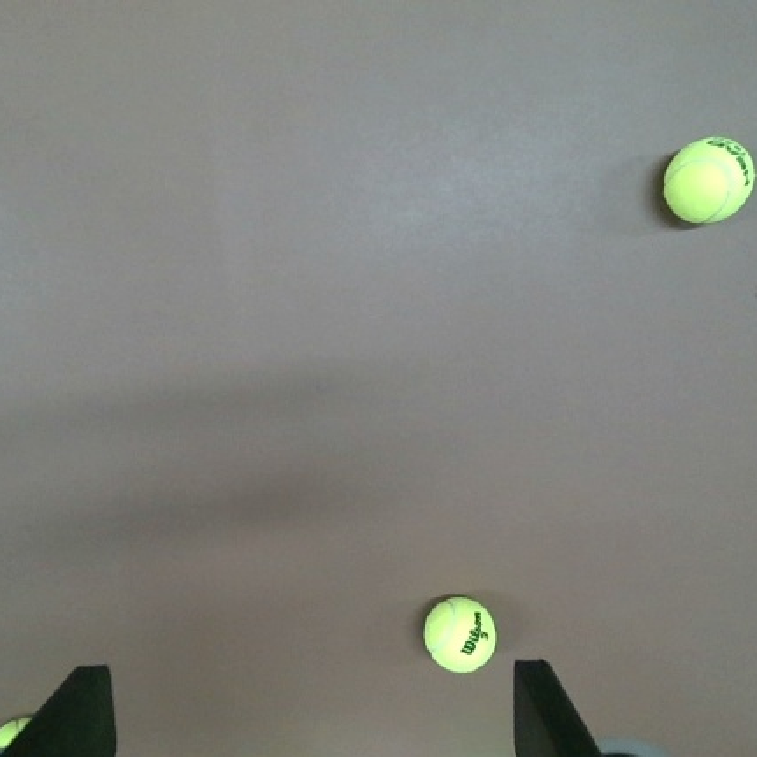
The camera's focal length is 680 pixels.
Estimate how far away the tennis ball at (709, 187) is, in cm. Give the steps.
Physical span ≈ 6.5 cm
Edges: (709, 137), (709, 222)
Apparent span = 222 - 137 = 85 px
Distance from the camera = focal length · physical span / apparent span = 680 · 6.5 / 85 = 52.0 cm
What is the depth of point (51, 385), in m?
0.635
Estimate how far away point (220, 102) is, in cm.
57.6
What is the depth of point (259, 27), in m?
0.561
